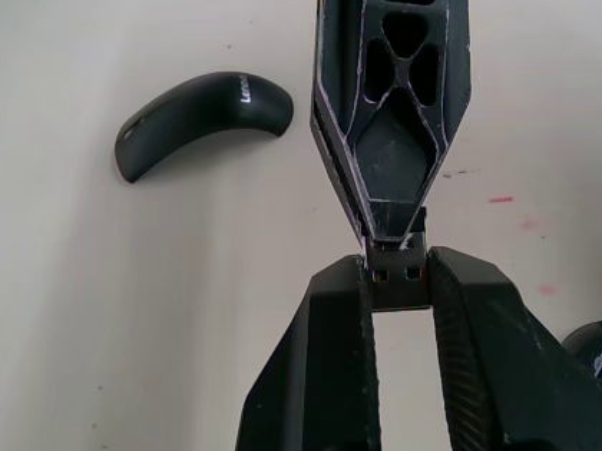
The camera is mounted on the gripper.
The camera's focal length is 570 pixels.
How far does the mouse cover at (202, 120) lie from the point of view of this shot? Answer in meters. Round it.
0.33 meters
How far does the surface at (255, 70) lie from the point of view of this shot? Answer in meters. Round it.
0.38 meters
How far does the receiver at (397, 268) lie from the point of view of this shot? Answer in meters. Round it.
0.10 meters
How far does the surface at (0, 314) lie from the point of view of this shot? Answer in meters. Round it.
0.31 meters
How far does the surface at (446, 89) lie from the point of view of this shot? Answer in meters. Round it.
0.10 meters
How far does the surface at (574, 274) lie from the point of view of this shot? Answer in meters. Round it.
0.24 meters
